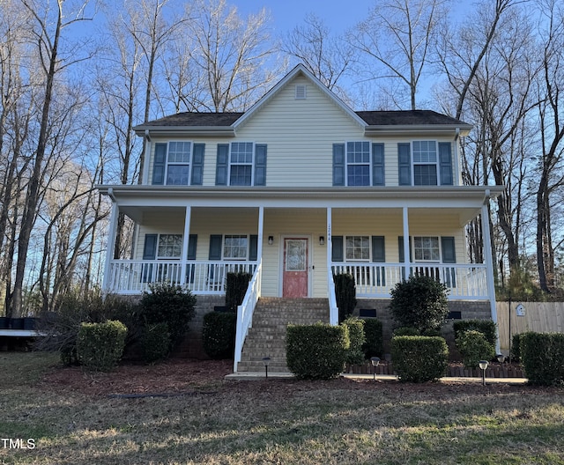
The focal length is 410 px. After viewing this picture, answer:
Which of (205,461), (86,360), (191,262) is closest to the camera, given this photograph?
(205,461)

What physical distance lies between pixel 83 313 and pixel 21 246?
10.0 meters

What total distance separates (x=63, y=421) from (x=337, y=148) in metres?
11.3

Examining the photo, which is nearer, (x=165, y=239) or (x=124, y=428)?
(x=124, y=428)

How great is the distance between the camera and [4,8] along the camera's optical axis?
18.9m

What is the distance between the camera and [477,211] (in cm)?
1215

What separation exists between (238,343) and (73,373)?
3.23 m

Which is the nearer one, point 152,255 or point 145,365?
point 145,365

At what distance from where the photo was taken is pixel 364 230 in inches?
539

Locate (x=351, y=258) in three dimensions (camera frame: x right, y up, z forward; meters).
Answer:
(2.28, -0.86, 13.59)

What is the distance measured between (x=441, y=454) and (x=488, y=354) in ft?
16.8

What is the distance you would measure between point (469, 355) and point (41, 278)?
934 inches

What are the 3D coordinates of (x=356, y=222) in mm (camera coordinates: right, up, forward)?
(2468, 336, 13695)

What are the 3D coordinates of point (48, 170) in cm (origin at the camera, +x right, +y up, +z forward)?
(-1366, 364, 2422)

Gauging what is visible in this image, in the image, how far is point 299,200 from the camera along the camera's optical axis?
39.7ft

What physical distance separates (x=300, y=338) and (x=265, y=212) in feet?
21.6

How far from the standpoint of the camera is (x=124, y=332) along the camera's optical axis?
8.62 meters

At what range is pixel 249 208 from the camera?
40.9 feet

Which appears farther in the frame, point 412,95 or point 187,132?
point 412,95

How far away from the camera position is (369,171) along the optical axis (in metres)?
13.8

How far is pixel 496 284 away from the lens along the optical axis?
17.9 meters

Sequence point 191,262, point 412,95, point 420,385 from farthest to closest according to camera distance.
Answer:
point 412,95, point 191,262, point 420,385

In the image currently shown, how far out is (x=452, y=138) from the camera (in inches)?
546
